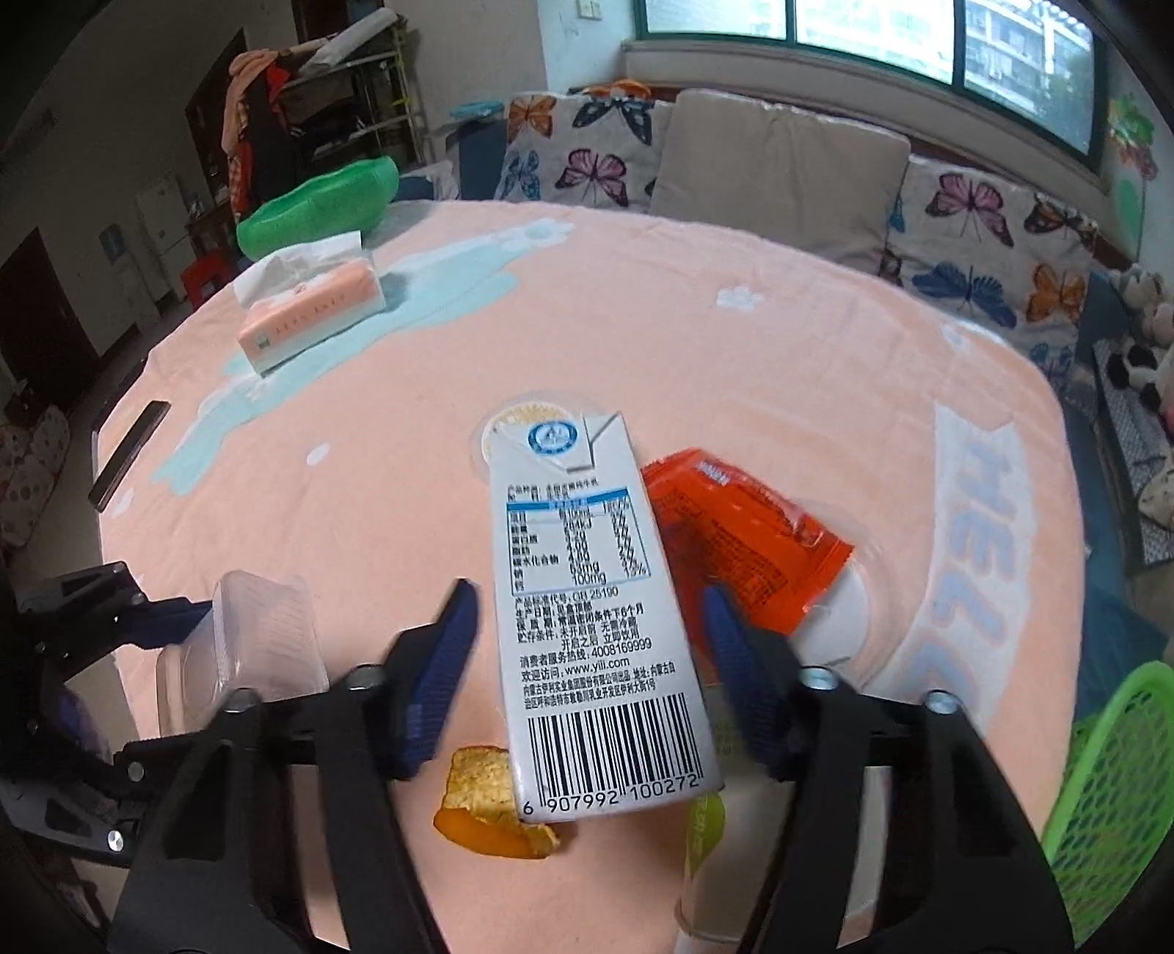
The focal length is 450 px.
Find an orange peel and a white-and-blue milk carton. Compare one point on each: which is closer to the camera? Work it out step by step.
Orange peel: at (492, 815), depth ~ 12.0 cm
White-and-blue milk carton: at (588, 610), depth ~ 9.4 cm
Depths: 9.4 < 12.0
Closer to the camera: white-and-blue milk carton
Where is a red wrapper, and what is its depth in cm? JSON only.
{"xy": [742, 536], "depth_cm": 17.8}
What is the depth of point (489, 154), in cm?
122.7
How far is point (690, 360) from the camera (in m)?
0.297
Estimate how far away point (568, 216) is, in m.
0.496
